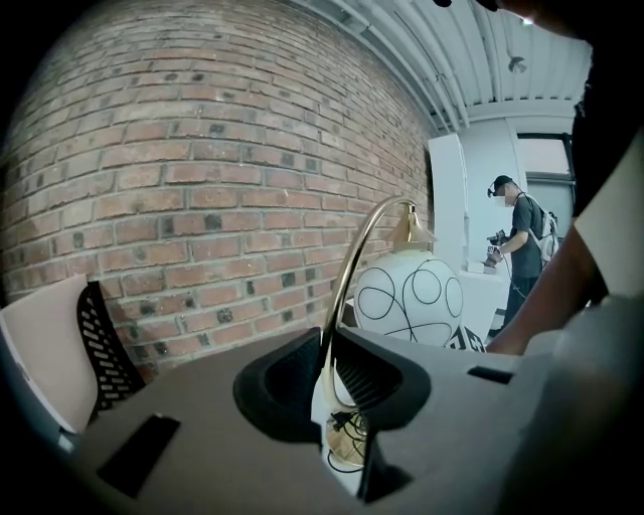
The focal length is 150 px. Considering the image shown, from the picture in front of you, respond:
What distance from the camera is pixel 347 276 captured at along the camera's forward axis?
0.10m

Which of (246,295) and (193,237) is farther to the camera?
(246,295)

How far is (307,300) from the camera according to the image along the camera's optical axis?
489mm

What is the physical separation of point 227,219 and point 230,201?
0.145 ft

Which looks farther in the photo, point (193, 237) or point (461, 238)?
point (461, 238)

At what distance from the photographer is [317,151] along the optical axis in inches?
17.24

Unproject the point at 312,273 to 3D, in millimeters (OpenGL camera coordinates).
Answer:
(-39, -55, -489)

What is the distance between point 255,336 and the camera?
389mm

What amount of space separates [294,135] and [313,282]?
1.536 ft

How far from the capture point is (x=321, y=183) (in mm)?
466

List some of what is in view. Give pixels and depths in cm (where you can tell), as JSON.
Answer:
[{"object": "person", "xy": [522, 236]}, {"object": "stem", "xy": [337, 312], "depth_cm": 10.1}, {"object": "shade", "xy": [411, 299], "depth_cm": 12.0}]

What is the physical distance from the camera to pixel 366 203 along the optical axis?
0.61 m

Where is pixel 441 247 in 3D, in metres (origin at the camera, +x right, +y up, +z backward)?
(0.970, 0.068, -1.080)

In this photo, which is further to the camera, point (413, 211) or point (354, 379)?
point (413, 211)

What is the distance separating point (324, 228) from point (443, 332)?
0.43 m

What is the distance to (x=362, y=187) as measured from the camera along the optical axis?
0.59 meters

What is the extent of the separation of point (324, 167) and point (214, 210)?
358 millimetres

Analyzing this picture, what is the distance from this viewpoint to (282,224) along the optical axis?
40.7 cm
